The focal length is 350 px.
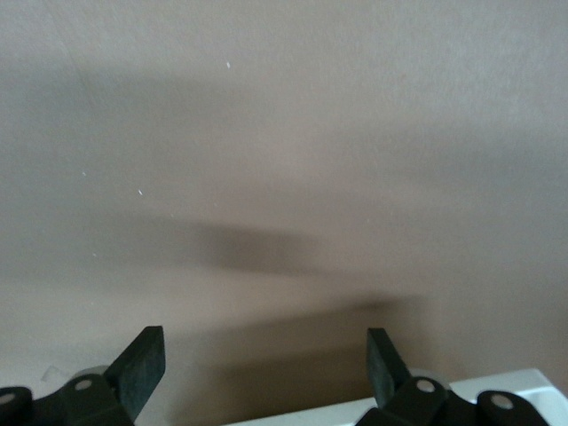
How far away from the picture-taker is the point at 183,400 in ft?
0.94

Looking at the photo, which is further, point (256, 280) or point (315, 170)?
point (256, 280)

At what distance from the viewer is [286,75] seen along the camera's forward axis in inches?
7.52

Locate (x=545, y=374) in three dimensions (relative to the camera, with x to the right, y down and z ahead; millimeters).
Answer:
(210, 128, 277)

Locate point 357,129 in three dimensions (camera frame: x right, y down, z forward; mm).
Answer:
(41, -52, 202)

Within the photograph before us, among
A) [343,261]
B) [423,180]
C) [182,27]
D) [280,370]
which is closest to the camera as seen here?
[182,27]

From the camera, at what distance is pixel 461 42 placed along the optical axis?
0.18m

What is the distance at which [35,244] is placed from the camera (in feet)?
0.76

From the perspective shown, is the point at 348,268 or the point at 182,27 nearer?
the point at 182,27

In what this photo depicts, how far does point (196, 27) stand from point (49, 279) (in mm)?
198

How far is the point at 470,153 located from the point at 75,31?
234mm

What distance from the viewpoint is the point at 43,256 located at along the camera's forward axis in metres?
0.23

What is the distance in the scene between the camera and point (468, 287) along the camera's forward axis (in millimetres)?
245

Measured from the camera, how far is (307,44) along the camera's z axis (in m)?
0.18

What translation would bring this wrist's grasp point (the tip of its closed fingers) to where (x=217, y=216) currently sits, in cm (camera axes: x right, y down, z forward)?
(-3.4, -6.3, 5.9)

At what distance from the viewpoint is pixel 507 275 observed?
241mm

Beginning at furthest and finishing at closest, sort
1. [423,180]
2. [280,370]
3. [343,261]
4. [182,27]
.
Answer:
[280,370] → [343,261] → [423,180] → [182,27]

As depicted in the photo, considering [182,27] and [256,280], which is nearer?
[182,27]

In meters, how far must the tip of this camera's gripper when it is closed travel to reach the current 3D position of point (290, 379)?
0.14

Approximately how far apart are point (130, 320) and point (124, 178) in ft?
0.36

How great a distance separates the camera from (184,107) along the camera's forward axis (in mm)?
198

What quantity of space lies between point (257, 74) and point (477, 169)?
144 millimetres

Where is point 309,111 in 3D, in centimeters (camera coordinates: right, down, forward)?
(1.3, -6.1, 19.8)

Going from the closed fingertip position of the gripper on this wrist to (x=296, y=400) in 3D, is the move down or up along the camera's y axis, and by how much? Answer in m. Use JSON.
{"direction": "down", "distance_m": 0.093}

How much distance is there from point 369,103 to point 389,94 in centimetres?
1.2

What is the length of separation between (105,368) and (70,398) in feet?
0.66

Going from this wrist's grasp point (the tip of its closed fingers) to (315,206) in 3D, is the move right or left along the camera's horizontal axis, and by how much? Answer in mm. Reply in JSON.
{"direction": "right", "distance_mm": 29}
